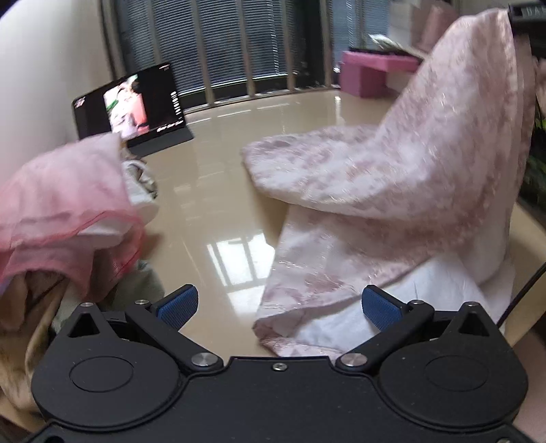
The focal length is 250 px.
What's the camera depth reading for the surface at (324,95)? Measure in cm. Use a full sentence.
The surface at (324,95) sits 70.6 centimeters from the camera.
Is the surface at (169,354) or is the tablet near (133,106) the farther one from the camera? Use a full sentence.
Between the surface at (169,354) and the tablet near (133,106), the greater distance from the camera belongs to the tablet near (133,106).
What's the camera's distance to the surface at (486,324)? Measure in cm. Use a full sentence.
Relative to the camera, the surface at (486,324) sits at a depth of 6.3 centimeters.
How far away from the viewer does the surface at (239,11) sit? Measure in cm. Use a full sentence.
From the lens, the surface at (239,11) is about 54.7 centimeters away.
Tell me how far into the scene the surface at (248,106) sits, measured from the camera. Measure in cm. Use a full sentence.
In camera coordinates, the surface at (248,106) has a depth of 67.4 centimeters.
